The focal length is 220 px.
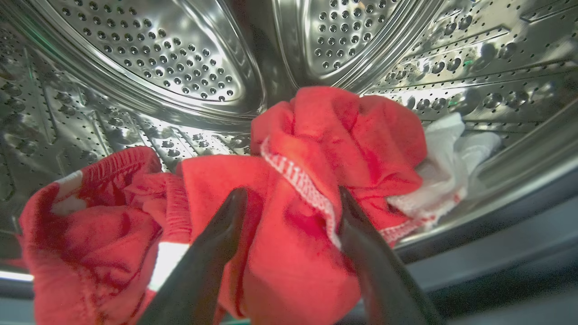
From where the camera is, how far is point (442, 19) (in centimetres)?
26.0

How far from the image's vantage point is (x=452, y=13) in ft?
0.824

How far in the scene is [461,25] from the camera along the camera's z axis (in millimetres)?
244

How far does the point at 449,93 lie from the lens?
0.261 meters
